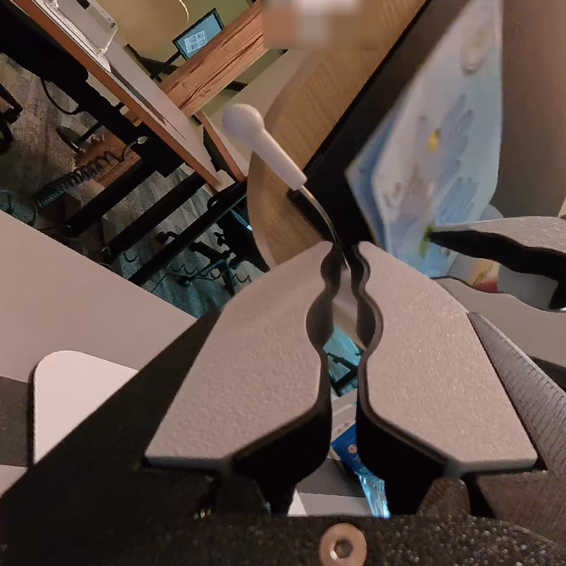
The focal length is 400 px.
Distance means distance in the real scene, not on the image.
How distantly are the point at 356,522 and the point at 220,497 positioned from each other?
0.067 feet

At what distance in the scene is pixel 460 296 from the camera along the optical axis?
5.74 inches

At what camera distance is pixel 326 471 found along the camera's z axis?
0.45 meters

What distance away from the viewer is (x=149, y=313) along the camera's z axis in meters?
0.39

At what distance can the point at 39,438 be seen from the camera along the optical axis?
0.22 metres

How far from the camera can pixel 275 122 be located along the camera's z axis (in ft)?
0.43

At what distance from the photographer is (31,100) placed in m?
2.61

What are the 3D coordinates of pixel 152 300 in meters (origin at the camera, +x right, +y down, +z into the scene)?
(-0.117, 0.015, 0.411)

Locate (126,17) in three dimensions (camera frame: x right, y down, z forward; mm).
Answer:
(-454, -814, 1300)

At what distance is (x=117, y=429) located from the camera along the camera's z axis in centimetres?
7.3

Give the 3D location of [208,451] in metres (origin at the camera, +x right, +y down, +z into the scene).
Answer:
(-0.011, 0.027, 0.068)

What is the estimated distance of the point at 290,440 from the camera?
0.225 ft

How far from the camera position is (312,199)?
13.0cm
